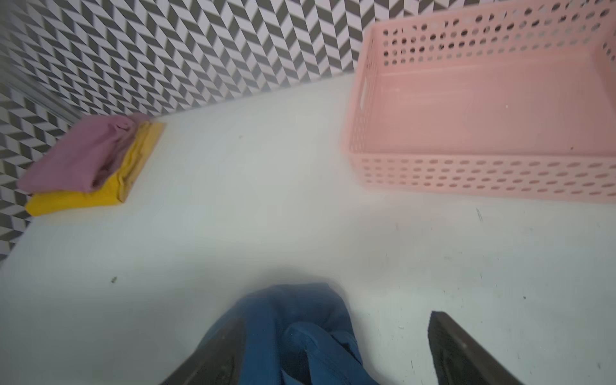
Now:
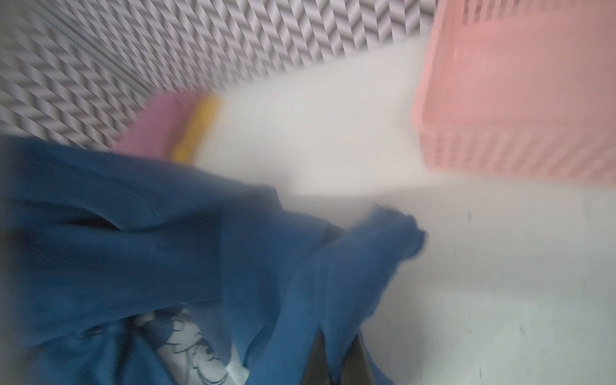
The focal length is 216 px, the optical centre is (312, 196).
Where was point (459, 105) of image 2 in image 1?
[384, 132]
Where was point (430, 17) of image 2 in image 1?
[357, 59]
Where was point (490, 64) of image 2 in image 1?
[404, 99]
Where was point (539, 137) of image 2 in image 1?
[437, 159]
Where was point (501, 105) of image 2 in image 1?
[414, 132]
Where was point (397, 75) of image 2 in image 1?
[334, 105]
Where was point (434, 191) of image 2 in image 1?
[368, 207]
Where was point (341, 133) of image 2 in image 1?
[285, 158]
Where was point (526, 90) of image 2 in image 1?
[431, 120]
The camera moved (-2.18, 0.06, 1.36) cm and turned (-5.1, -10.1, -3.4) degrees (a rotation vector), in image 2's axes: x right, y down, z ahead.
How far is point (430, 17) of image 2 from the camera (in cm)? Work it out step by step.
Match in image 1: (357, 59)
Lens distortion: small, but non-square pixels can throw off triangulation
Estimated depth ≈ 34.8 cm
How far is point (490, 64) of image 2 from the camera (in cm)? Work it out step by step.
Match in image 1: (404, 99)
Lens distortion: small, but non-square pixels can throw off triangulation
Estimated depth ≈ 29.0 cm
